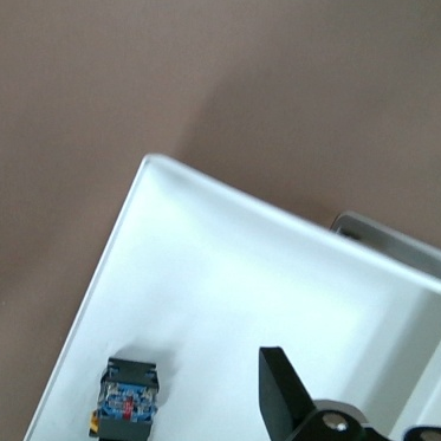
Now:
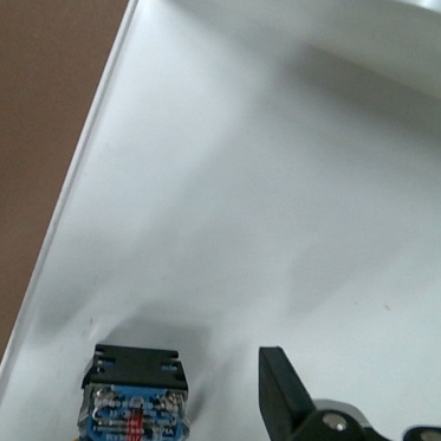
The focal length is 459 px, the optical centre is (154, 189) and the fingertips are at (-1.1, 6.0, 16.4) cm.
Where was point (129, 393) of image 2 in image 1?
[126, 387]
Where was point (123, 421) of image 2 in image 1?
[122, 402]
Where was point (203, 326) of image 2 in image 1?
[171, 350]
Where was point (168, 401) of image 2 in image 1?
[147, 393]
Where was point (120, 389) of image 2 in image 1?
[121, 385]
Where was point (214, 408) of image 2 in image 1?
[175, 397]
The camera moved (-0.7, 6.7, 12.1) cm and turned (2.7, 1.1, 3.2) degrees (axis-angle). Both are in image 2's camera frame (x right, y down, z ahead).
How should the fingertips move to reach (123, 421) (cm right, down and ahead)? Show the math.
In image 1: (122, 402)
Lens distortion: small
With the camera's turn undone = (122, 402) rotated by (-2.7, -1.1, -3.2) degrees = (125, 431)
Shift in y = 431 − 421 = 10 px
Pixels from centre = 431 − 189 = 242 px
Depth = (focal length × move down − pixels from centre × move ahead) / shift = (459 × 6.7 − 242 × 12.1) / 10 = (3075.3 − 2928.2) / 10 = 147.1 / 10 = 14.7 cm
Right of the camera = (x − centre x) × depth / focal length = (123 − 154) × 14.7 / 459 = -1.0 cm
Down from the camera = (y − centre y) × depth / focal length = (421 − 189) × 14.7 / 459 = 7.4 cm
Offset = (right, down, depth) − fingertips = (-1.0, 7.4, 14.7) − (-1.1, 6.0, 16.4) = (0.1, 1.4, -1.7) cm
Would the fingertips close on that exact spot? maybe
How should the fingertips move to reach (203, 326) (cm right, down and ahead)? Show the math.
In image 1: (171, 350)
Lens distortion: small
With the camera's turn undone = (171, 350) rotated by (-2.7, -1.1, -3.2) degrees = (172, 374)
Shift in y = 374 − 326 = 48 px
Pixels from centre = 374 − 189 = 185 px
Depth = (focal length × move down − pixels from centre × move ahead) / shift = (459 × 6.7 − 185 × 12.1) / 48 = (3075.3 − 2238.5) / 48 = 836.8 / 48 = 17.4 cm
Right of the camera = (x − centre x) × depth / focal length = (203 − 154) × 17.4 / 459 = 1.9 cm
Down from the camera = (y − centre y) × depth / focal length = (326 − 189) × 17.4 / 459 = 5.2 cm
Offset = (right, down, depth) − fingertips = (1.9, 5.2, 17.4) − (-1.1, 6.0, 16.4) = (3.0, -0.8, 1.0) cm
Would the fingertips close on that exact spot? maybe
